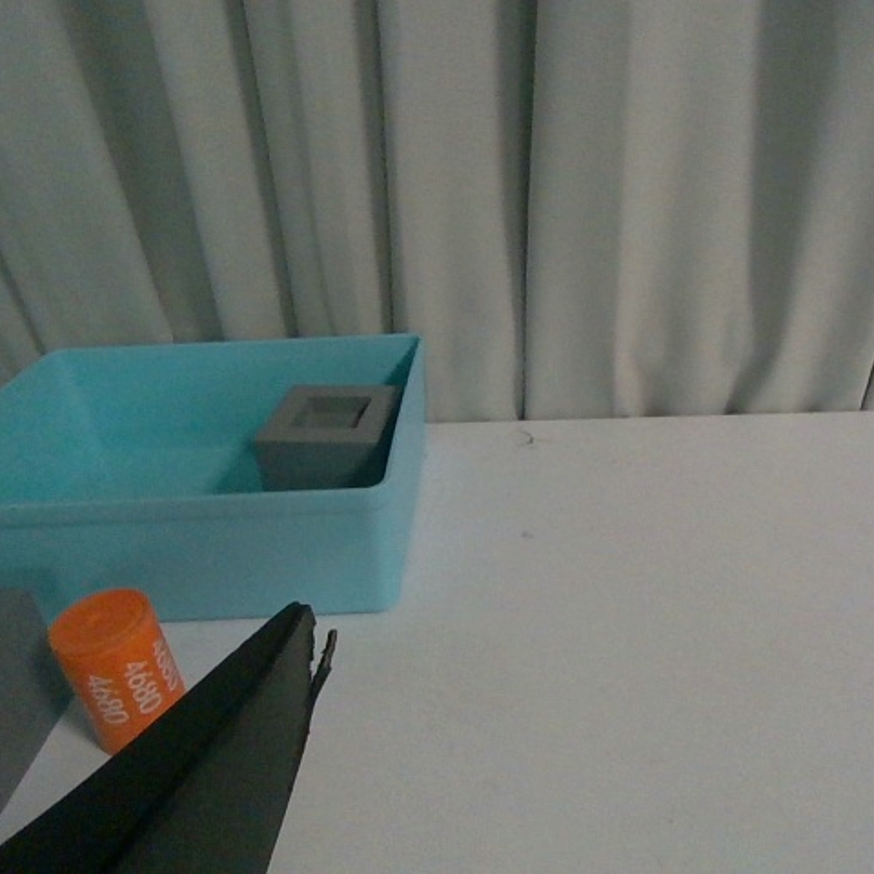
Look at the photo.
Input: Determine the left-right offset of the gray cube at x=2, y=691 from the fingertips.
Output: Left by 0.271 m
Input: Estimate the distance between the fingertips and the orange cylinder.
Output: 0.333 m
Input: Using the camera on my hand, how far up or down is the gray cube at x=2, y=691 from where I point?
Output: Down by 0.220 m
